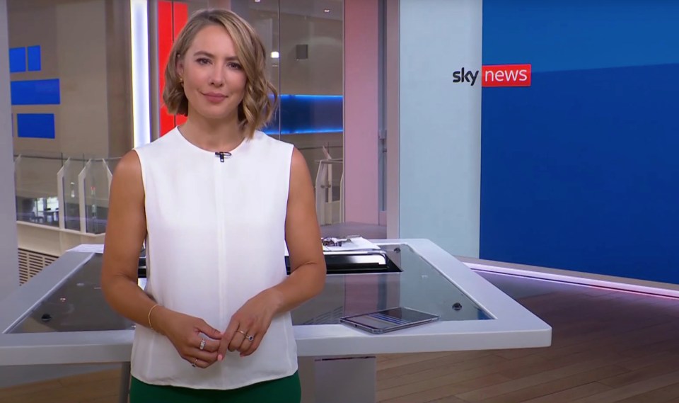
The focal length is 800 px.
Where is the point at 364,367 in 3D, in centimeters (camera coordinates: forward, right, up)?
(268, 8, -56)

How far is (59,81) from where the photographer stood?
8.48 m

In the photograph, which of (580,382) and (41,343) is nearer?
(41,343)

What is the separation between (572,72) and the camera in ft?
18.3

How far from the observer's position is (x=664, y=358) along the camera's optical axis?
414 centimetres

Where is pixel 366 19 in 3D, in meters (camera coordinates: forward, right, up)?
(9.03, 0.30, 2.06)

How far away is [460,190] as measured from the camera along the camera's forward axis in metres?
6.19

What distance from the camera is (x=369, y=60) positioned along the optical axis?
9.02 m

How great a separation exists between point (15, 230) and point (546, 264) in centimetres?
371

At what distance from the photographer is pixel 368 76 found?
9.04m

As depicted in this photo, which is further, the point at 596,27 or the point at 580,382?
the point at 596,27

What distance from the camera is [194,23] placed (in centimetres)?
131

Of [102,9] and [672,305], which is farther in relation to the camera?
[102,9]

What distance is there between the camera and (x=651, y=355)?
420cm

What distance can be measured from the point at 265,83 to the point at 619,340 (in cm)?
367

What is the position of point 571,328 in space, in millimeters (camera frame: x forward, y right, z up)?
(4672, 1362, -746)

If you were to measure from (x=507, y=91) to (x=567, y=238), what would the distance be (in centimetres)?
117

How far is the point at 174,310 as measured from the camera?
1.31m

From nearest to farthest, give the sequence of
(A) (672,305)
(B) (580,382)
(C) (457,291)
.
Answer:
1. (C) (457,291)
2. (B) (580,382)
3. (A) (672,305)

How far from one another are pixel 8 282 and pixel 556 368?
105 inches

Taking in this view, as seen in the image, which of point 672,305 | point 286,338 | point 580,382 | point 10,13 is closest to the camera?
point 286,338

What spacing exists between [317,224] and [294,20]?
867 cm

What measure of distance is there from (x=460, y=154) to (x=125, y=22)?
5.51 meters
